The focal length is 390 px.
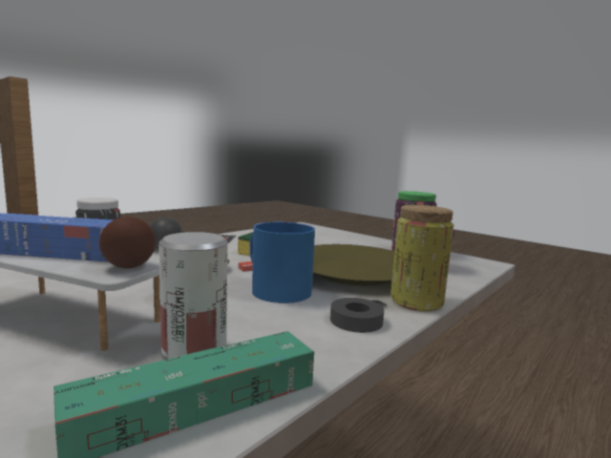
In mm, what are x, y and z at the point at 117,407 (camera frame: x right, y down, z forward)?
(-128, 122, 269)

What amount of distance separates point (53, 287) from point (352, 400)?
18.20 inches

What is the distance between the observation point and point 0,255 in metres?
0.458

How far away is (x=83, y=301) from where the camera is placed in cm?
53.2

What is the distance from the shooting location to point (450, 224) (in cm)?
53.7

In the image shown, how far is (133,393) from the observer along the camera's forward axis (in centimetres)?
28.3

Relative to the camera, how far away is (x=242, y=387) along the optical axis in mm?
321

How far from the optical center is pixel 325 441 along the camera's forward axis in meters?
1.189

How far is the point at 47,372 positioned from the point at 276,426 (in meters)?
0.225

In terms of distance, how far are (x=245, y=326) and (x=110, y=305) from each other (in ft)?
0.628

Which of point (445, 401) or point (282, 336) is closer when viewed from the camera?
point (282, 336)

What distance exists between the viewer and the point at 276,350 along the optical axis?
354mm

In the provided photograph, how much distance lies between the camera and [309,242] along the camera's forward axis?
22.14 inches

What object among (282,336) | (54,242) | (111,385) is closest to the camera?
(111,385)

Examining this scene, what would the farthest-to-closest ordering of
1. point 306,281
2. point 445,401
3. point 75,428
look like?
1. point 445,401
2. point 306,281
3. point 75,428

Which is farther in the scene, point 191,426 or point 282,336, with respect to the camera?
point 282,336

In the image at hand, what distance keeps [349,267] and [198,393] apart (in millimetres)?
471

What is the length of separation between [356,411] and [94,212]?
3.495 ft

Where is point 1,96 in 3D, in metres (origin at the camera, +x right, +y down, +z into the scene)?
(-1.729, -0.752, 2.236)

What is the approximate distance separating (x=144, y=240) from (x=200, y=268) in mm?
89

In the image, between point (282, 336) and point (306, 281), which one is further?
point (306, 281)

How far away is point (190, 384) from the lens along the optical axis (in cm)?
29.7

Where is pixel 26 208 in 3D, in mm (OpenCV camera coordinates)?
(-1599, -118, 2253)
